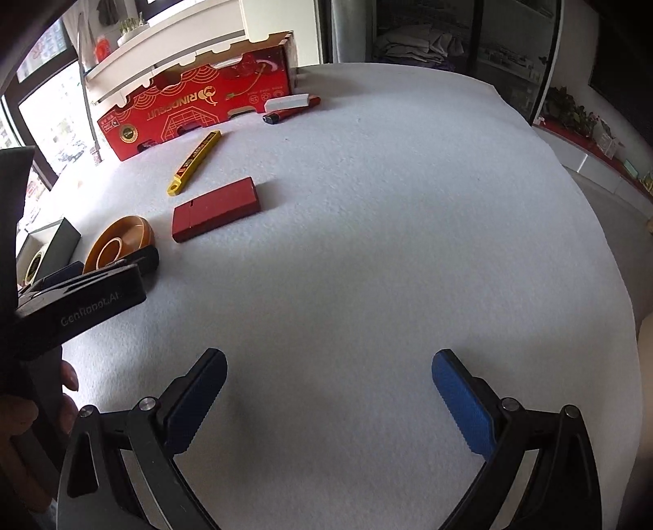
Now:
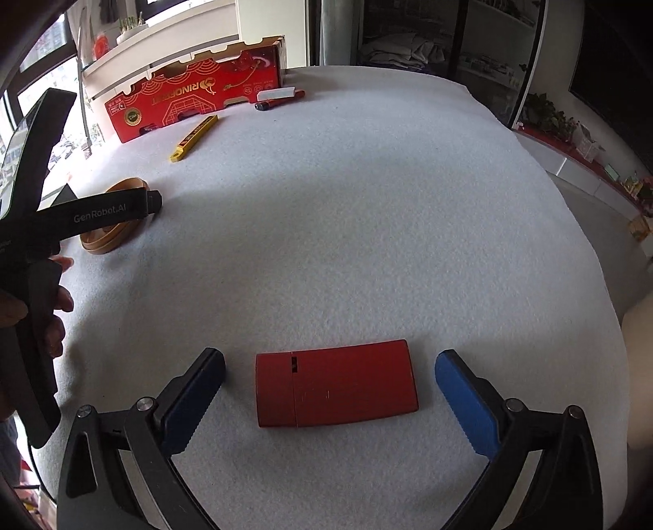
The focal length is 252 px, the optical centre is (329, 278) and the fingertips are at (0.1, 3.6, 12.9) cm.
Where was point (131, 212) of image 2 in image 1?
[126, 299]
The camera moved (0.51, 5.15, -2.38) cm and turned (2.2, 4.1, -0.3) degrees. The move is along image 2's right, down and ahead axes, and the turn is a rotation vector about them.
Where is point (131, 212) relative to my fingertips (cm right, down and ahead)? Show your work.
Match in image 1: (126, 299)
Lens distortion: too large to triangulate
Estimated depth: about 11.6 cm
Right of the camera: about -12.2 cm
Down from the camera: about -4.1 cm
From the fingertips = (right, down, depth) - fingertips = (-12.2, -4.1, 11.6) - (0.1, 3.6, 12.9) = (-12.3, -7.7, -1.3) cm
Is that point where the fingertips would close? no
